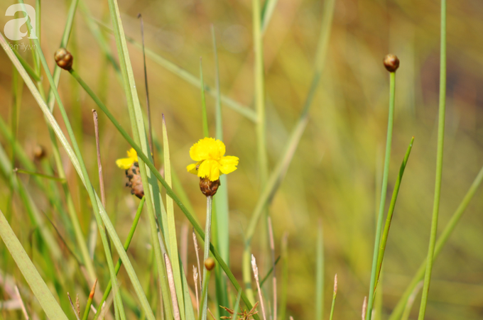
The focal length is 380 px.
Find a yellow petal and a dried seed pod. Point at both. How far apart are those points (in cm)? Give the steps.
Yellow petal: at (207, 150), depth ≈ 12.0 cm
Dried seed pod: at (135, 181), depth ≈ 13.2 cm
Gap in the image plane ≈ 2.9 cm
Depth gap = 13.2 − 12.0 = 1.2 cm
Distance = √(gap in the image plane² + depth gap²) = √(2.9² + 1.2²) = 3.1 cm
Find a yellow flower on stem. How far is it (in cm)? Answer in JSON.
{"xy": [211, 160], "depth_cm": 12.0}
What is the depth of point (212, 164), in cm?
11.8
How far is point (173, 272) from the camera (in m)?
0.126
